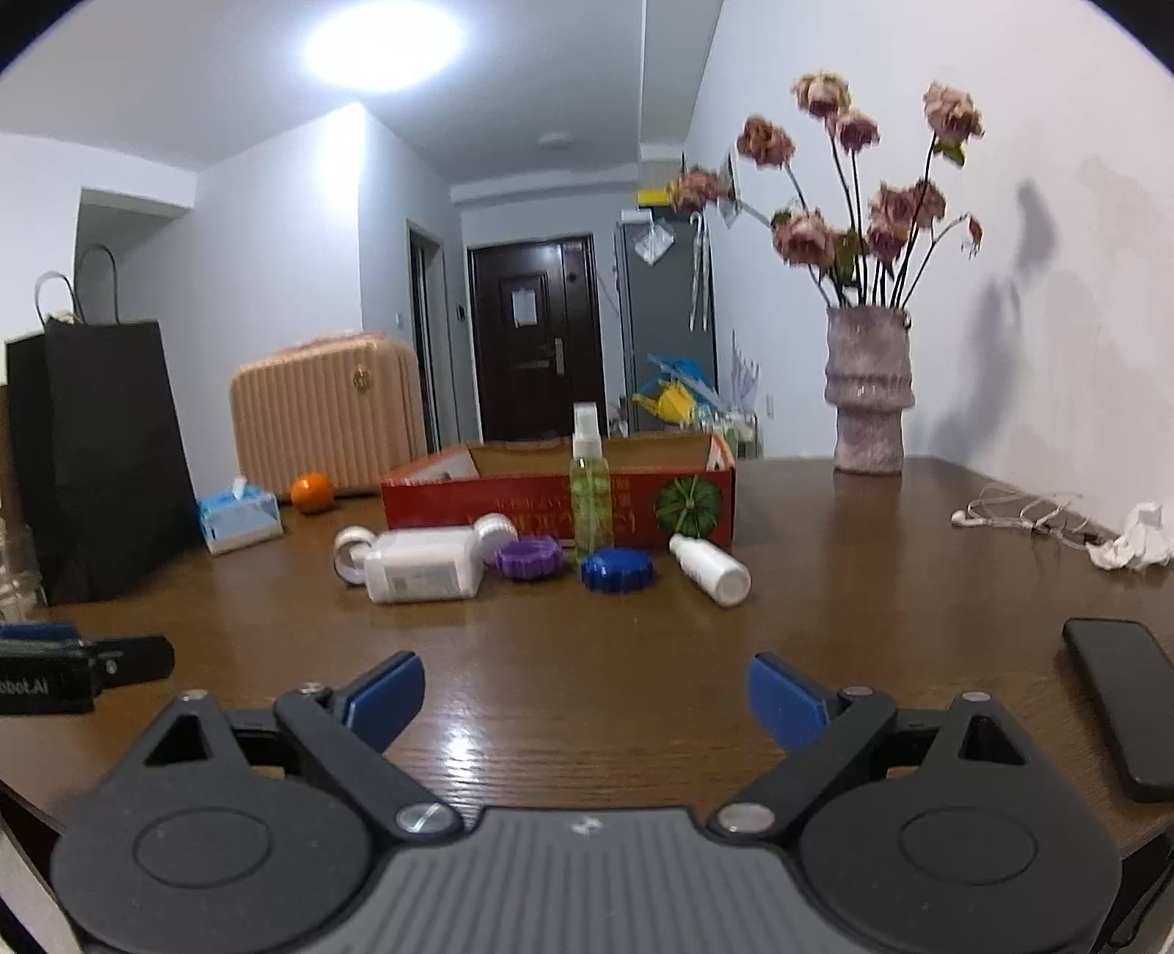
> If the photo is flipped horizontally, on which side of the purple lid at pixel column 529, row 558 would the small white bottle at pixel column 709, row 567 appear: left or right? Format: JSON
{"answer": "left"}
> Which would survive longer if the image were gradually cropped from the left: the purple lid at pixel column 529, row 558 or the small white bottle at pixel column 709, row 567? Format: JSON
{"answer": "the small white bottle"}
